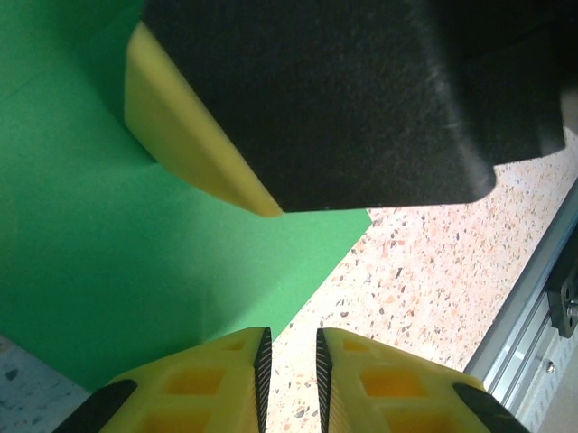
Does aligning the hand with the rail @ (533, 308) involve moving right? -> Yes.
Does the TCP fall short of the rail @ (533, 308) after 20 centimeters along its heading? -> No.
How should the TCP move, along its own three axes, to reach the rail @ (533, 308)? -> Right 18.0 centimeters / down 10.8 centimeters / forward 13.8 centimeters.
